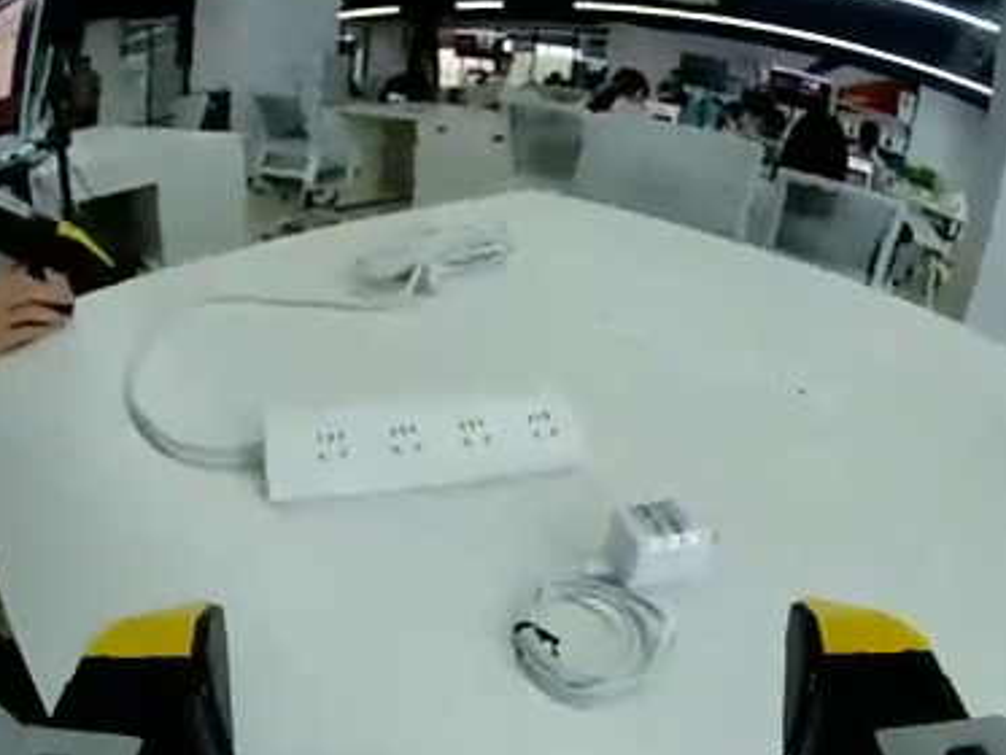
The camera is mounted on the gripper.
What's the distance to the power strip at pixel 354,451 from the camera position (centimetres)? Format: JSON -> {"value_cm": 32.7}
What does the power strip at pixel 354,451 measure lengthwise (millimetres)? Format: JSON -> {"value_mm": 198}
